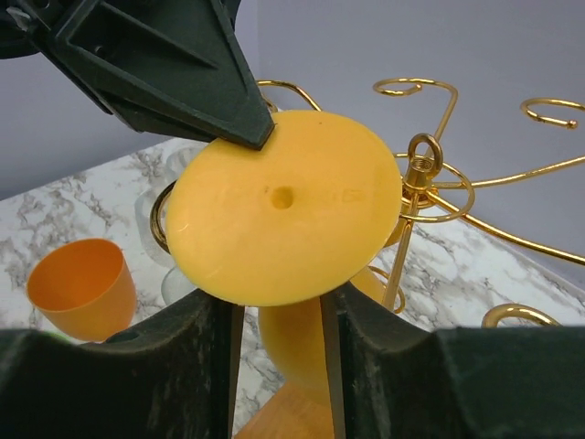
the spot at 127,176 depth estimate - 27 inches
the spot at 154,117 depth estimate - 6 inches
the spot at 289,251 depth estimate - 4 inches
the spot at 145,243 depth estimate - 22 inches
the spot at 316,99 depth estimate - 32 inches
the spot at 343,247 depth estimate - 4 inches
